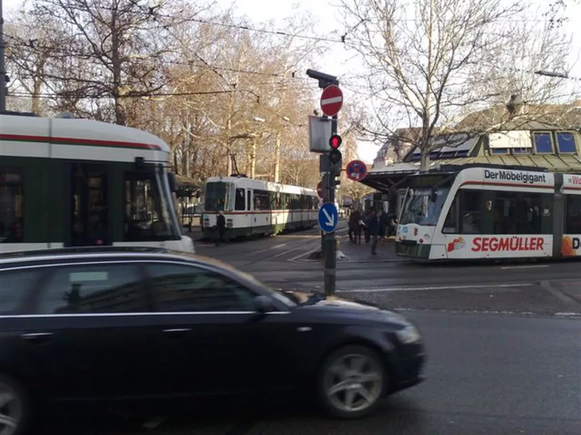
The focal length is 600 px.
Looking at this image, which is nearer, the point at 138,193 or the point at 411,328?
the point at 411,328

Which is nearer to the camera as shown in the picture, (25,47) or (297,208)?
(25,47)

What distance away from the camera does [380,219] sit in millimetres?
25906

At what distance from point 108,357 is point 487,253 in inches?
620

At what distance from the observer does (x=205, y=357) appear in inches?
175

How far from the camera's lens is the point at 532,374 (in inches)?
246

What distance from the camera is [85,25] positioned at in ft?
79.7

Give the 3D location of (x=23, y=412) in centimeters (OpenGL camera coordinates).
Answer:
(-184, -134, -410)

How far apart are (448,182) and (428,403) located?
13.0 meters

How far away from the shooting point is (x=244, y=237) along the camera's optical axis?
109ft

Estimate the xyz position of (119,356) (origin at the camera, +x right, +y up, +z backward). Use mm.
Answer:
(-1230, -1000, -4293)

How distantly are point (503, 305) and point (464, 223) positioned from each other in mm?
6839

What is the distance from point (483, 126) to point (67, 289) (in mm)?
24361

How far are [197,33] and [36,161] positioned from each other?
27310mm

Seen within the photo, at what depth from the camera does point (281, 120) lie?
4506 cm

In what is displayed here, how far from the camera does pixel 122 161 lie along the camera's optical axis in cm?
886

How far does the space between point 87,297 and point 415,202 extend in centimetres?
1486

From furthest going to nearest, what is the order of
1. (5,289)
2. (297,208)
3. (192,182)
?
(297,208) > (192,182) > (5,289)

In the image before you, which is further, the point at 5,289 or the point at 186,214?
the point at 186,214

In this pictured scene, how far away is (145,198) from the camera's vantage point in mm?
8953

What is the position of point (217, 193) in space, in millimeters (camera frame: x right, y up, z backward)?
(-3602, 1155, -29234)

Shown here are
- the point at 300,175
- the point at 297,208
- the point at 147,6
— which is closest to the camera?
the point at 147,6

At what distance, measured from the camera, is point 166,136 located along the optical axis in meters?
43.0
